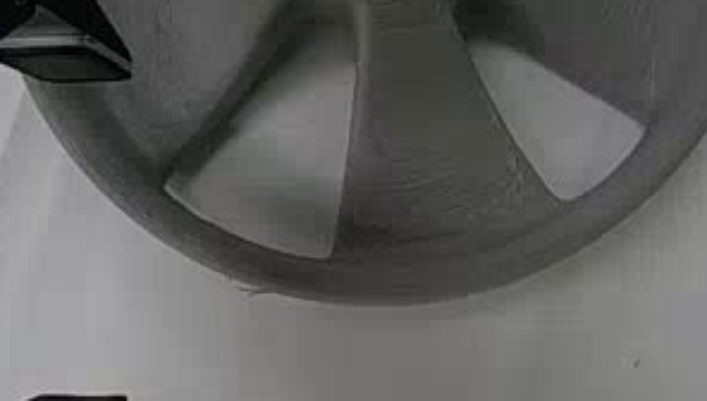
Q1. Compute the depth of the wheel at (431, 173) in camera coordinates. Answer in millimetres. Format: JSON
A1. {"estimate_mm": 214}

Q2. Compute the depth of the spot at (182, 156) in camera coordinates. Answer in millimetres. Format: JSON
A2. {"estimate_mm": 230}

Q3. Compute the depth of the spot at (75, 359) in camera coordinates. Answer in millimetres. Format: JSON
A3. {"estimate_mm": 230}

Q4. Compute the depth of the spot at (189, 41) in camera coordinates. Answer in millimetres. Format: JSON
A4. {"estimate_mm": 222}

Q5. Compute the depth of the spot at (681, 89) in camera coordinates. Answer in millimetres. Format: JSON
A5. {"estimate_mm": 197}

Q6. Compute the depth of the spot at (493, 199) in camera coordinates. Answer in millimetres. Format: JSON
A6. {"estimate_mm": 211}

